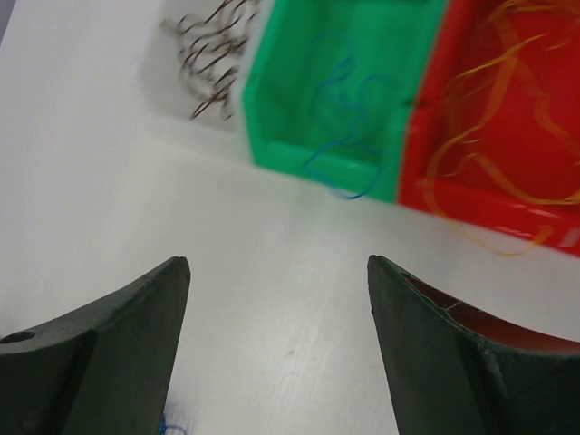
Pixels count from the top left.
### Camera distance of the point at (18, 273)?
Depth: 46.6 cm.

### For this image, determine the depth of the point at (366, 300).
30.8 cm or so.

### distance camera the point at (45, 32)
Close to 51.3 cm.

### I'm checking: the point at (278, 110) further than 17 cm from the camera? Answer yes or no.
Yes

